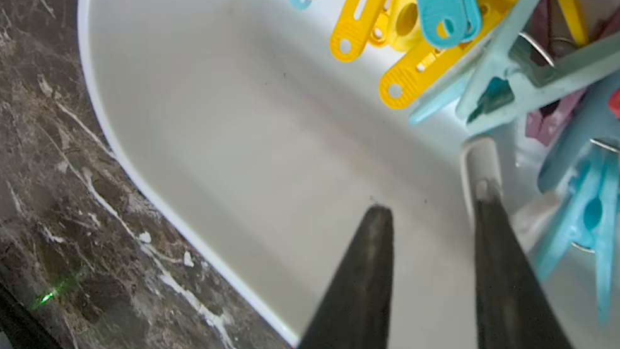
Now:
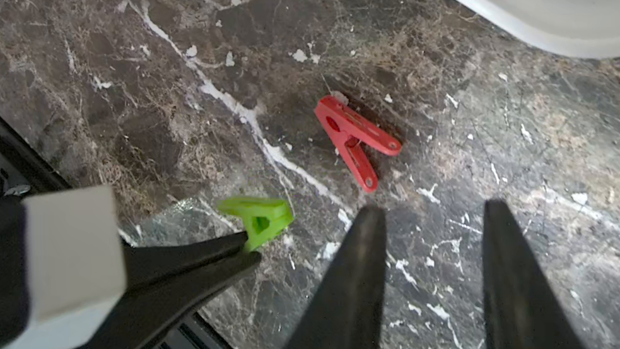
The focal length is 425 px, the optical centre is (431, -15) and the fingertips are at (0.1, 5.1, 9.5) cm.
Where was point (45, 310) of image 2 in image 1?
out of view
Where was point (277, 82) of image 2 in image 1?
[243, 300]
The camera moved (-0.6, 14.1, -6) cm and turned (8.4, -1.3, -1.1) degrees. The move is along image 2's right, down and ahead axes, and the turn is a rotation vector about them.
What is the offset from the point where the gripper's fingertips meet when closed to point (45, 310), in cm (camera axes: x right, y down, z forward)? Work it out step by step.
In image 1: out of view, so can't triangulate
Estimated depth ≈ 9.8 cm
Right of the camera ≈ -9.0 cm
Down from the camera ≈ 7.0 cm
Offset = (right, down, depth) - fingertips = (-9.0, 7.0, 9.8) - (0.1, 5.1, 9.5) = (-9.1, 1.9, 0.3) cm
Would closing now pinch that exact spot? no
